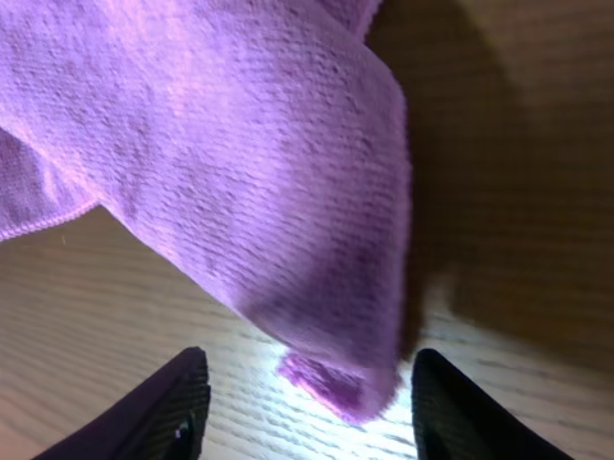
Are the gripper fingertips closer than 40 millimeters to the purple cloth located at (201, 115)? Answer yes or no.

No

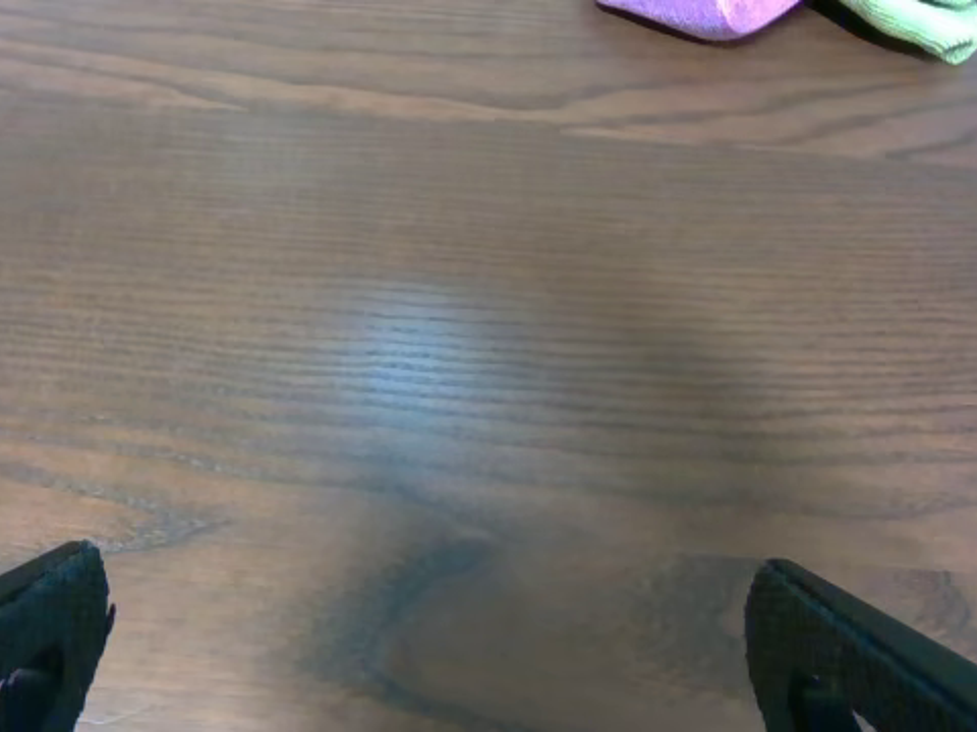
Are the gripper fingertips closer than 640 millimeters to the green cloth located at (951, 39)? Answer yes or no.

Yes

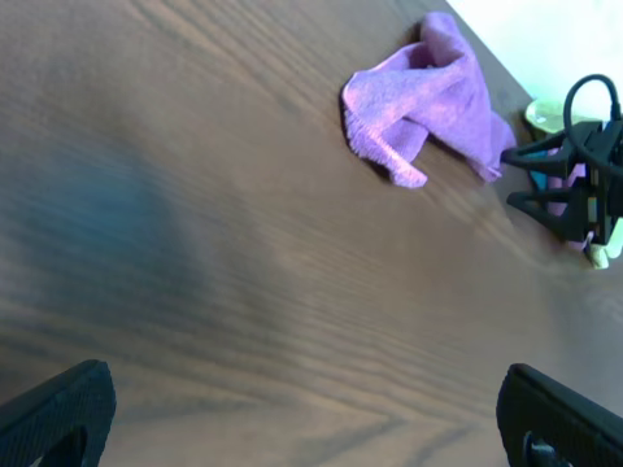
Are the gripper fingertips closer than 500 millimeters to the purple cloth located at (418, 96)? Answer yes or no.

Yes

